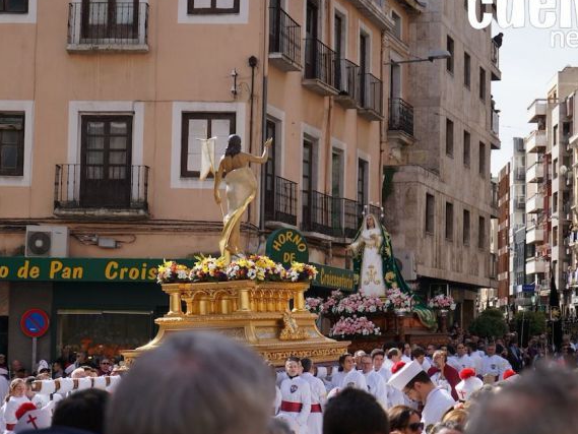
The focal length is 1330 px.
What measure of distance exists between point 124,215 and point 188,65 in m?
3.35

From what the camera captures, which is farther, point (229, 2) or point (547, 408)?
point (229, 2)

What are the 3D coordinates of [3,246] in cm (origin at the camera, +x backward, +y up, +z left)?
(-2656, -59, 567)

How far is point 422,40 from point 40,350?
18051 mm

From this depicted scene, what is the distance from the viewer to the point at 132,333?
2648 cm

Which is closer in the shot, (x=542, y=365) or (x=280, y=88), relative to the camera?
(x=542, y=365)

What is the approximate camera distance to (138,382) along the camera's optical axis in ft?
9.23

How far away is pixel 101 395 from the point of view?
4.69m

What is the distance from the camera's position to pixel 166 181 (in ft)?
86.6

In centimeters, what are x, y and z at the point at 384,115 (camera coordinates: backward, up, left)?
(-3679, 280, -264)

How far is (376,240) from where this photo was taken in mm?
25995

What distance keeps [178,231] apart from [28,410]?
15082 mm

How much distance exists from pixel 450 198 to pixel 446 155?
156cm

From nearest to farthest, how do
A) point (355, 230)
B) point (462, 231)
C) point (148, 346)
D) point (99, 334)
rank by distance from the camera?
1. point (148, 346)
2. point (99, 334)
3. point (355, 230)
4. point (462, 231)

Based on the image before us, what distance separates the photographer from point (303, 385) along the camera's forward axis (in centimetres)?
1657

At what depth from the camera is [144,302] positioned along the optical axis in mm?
26250

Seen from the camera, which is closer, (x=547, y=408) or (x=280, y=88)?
(x=547, y=408)

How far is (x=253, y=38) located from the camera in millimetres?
26651

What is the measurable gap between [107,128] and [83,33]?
1948mm

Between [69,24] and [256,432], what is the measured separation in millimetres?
24449

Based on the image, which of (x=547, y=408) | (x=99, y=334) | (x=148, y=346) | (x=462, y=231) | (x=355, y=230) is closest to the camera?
(x=547, y=408)

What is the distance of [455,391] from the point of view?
52.0 feet

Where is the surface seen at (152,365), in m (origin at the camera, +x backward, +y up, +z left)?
(-2.84, -0.32, 0.29)
